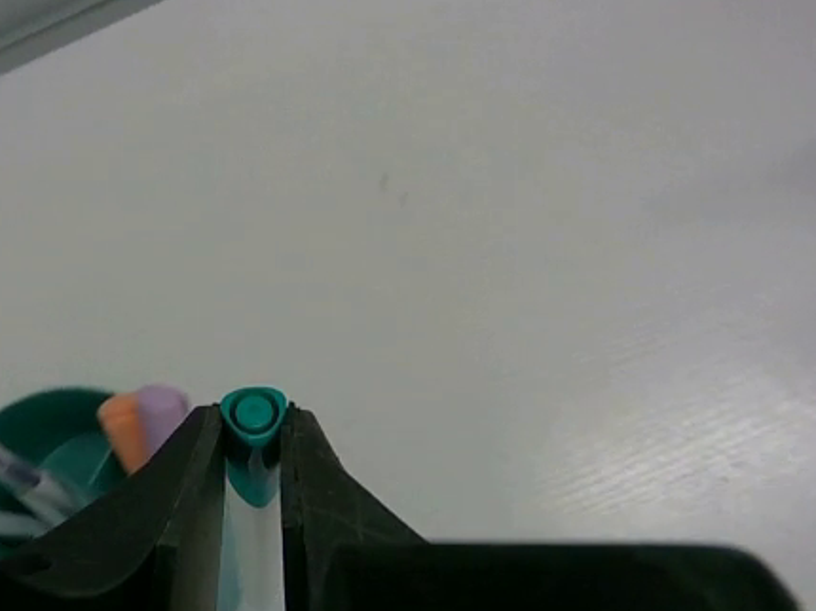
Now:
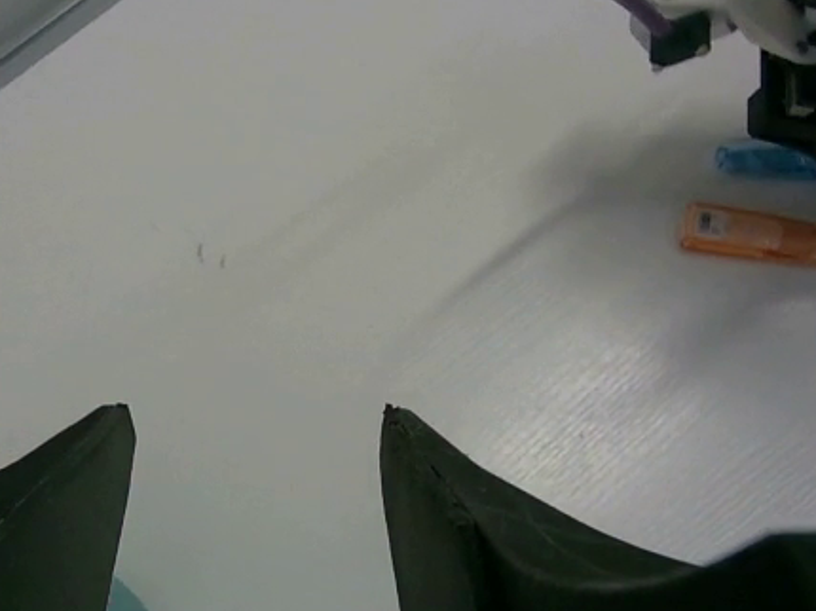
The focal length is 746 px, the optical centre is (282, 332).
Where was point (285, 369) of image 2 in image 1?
[436, 320]
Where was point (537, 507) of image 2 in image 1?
on the gripper
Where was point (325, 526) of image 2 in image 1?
[432, 483]
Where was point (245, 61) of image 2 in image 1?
out of view
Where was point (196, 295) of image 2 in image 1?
[368, 223]
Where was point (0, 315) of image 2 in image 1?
[176, 191]
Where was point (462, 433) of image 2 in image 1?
[598, 437]
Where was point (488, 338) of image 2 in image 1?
[656, 351]
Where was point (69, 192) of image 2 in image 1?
[271, 88]
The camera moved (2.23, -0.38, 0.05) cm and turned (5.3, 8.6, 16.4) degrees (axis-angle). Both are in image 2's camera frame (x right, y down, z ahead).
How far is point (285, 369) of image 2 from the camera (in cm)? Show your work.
Same point in image 1: (436, 320)
Lens distortion: small
Without the rotation = (436, 320) rotated by (-5.3, -8.6, -16.4) degrees = (324, 361)
Shift in x = 324 - 285 = 39 px
Pixels from centre = 324 - 282 = 42 px
Depth = (focal length * move right - pixels from centre * move ahead) / shift = (746 * 2.23 - 42 * 0.05) / 39 = (1663.58 - 2.1) / 39 = 1661.48 / 39 = 42.6 cm
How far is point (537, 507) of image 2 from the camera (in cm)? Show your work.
Same point in image 1: it moves with the camera, so can't triangulate
Depth by eye ≈ 9.2 cm
